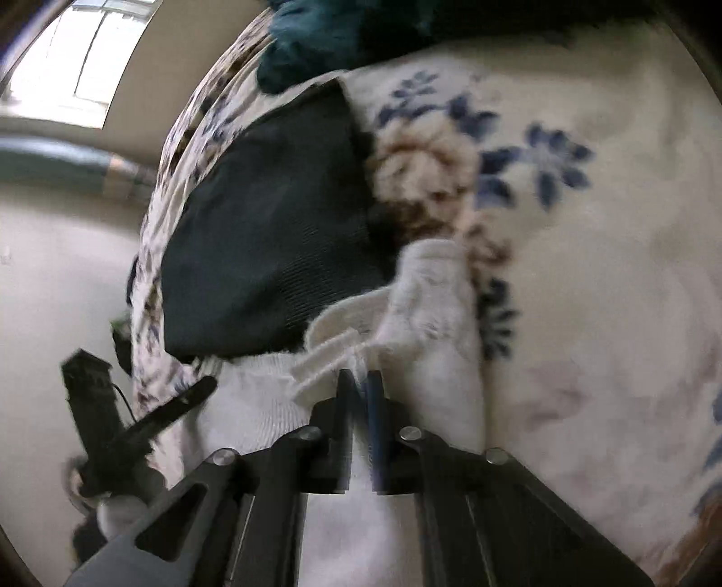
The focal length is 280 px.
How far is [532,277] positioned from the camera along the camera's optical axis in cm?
13.3

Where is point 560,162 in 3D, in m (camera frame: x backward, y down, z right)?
(-0.119, -0.091, 0.126)

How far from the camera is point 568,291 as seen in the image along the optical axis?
120 mm

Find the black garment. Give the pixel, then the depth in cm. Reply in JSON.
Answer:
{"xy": [270, 235], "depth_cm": 23.1}

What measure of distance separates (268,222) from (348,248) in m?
0.096

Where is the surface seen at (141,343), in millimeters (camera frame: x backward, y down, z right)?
(-616, 99, -621)

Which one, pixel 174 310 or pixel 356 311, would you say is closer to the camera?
pixel 356 311

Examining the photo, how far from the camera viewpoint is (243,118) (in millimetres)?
351

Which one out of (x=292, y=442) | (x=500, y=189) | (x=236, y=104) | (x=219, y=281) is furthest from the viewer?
(x=236, y=104)

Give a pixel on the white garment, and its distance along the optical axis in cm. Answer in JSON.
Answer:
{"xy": [429, 325], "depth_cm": 13.9}

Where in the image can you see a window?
(72, 59)

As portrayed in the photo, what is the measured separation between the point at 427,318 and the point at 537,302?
0.065m

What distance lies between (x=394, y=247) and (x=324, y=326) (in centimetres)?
7.2

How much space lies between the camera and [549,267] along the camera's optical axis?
12.7 cm

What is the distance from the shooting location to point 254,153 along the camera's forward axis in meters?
0.259

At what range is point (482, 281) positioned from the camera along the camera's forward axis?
0.499 feet

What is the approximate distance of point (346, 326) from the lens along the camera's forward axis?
0.539 ft

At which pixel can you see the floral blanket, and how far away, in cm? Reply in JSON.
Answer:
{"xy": [586, 270], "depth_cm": 11.2}

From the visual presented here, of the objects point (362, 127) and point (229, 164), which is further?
point (229, 164)

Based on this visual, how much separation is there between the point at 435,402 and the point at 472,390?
0.021m

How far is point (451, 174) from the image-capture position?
16.6cm
